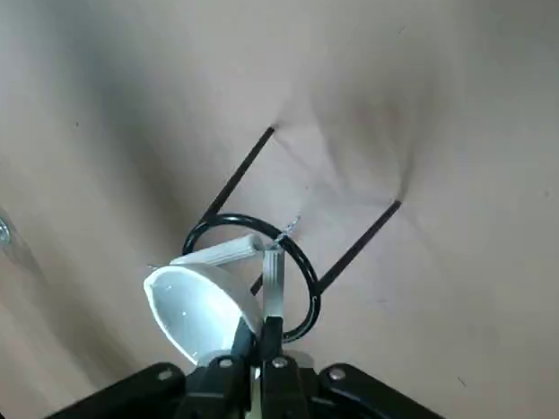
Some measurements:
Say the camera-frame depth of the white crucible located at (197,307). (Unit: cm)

approx. 16.9 cm

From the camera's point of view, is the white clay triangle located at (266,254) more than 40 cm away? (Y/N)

N

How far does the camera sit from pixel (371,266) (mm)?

approx. 293 mm

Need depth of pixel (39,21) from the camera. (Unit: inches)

approx. 12.6 in

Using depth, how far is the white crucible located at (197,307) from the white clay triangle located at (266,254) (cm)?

approx. 4.5 cm

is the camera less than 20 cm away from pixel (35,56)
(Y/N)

N

